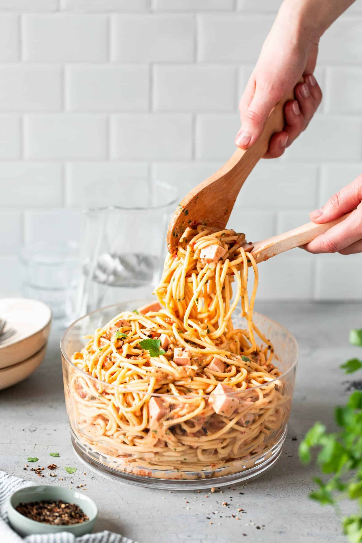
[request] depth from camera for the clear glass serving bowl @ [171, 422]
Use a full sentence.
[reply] Looking through the camera, the clear glass serving bowl @ [171, 422] is about 782 millimeters away.
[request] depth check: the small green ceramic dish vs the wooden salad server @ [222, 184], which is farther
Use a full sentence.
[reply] Looking at the small green ceramic dish and the wooden salad server @ [222, 184], the one further back is the wooden salad server.
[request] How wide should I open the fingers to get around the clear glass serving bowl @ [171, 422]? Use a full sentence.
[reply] From the image, the width of the clear glass serving bowl @ [171, 422] is estimated at 197 millimeters.
